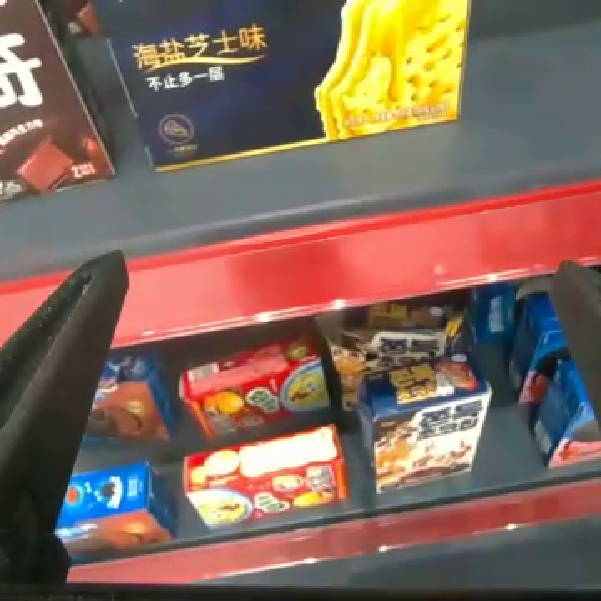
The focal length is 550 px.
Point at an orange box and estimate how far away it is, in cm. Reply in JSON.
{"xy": [252, 481], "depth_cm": 50.0}
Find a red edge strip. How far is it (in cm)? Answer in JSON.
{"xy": [304, 269], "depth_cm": 25.6}
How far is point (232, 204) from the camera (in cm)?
26.2
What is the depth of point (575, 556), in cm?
56.6
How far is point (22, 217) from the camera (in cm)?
27.5
